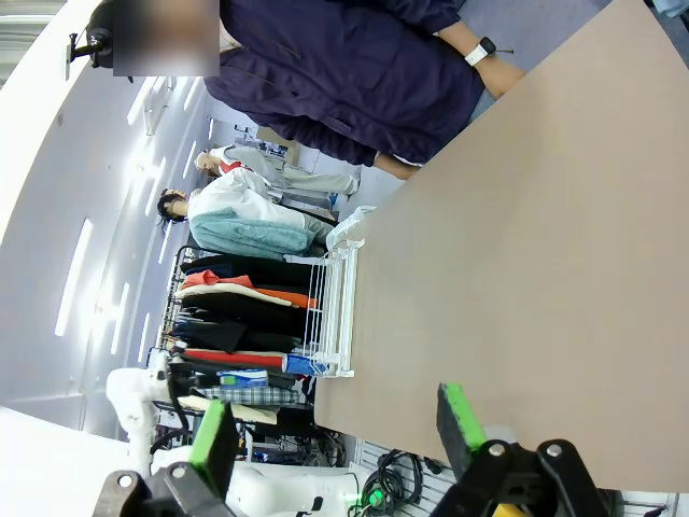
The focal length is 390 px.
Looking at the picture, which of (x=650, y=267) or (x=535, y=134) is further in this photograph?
(x=535, y=134)

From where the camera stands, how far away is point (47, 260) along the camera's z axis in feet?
7.716

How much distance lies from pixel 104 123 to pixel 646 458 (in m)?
3.714

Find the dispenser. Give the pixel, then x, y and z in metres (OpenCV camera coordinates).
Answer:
(336, 307), at (-0.028, 0.130, 1.221)

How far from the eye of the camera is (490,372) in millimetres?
539

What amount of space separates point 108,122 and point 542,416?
3614 millimetres

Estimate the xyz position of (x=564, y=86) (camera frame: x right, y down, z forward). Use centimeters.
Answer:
(31.7, -25.9, 45.9)

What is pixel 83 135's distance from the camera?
2493 mm

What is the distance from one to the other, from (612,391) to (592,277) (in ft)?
0.442

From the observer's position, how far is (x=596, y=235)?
395 millimetres

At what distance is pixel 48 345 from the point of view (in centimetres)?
244.0

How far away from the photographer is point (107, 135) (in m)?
2.841

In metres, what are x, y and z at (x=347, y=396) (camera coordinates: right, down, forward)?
(0.005, 0.365, 1.048)

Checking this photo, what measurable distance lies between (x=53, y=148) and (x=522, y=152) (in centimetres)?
295.2

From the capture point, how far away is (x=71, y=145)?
2.368 m

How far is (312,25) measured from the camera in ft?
2.125

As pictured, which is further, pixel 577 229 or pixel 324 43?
pixel 324 43
